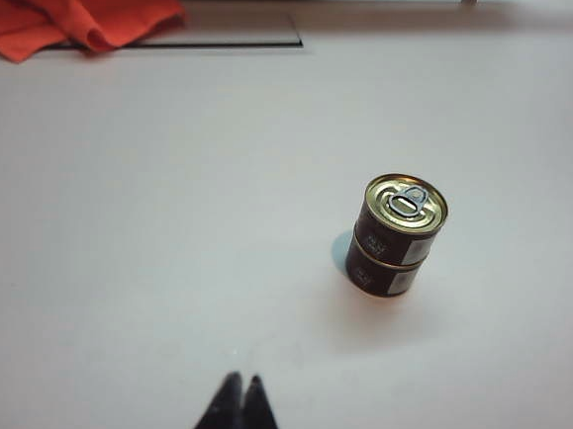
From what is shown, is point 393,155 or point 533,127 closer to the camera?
point 393,155

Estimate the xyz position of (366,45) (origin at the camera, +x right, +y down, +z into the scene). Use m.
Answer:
(0.107, -0.226, 0.601)

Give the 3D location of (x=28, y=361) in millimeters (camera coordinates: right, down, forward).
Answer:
(-155, 88, 272)

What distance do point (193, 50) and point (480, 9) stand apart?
0.479 metres

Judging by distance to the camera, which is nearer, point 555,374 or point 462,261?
point 555,374

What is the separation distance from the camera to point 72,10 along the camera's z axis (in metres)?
0.518

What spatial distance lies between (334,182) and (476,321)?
166 mm

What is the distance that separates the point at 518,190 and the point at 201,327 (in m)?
0.316

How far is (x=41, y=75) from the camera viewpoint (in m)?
0.484

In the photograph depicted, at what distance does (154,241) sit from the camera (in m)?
0.343

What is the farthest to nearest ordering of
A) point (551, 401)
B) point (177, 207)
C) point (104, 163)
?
point (104, 163)
point (177, 207)
point (551, 401)

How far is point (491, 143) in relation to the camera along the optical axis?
47.1 centimetres

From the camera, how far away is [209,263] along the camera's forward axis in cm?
33.4

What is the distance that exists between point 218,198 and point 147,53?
0.258 metres

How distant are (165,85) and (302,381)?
355 millimetres

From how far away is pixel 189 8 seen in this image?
630 mm

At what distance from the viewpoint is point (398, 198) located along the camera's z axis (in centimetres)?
29.5

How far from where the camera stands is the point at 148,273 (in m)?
0.323

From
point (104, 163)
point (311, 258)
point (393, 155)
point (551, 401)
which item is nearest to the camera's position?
point (551, 401)

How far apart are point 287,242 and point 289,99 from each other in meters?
0.206

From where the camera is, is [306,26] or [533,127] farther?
[306,26]

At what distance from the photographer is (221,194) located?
38.5cm

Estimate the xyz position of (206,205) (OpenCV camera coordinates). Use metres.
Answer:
(-0.067, -0.008, 0.374)
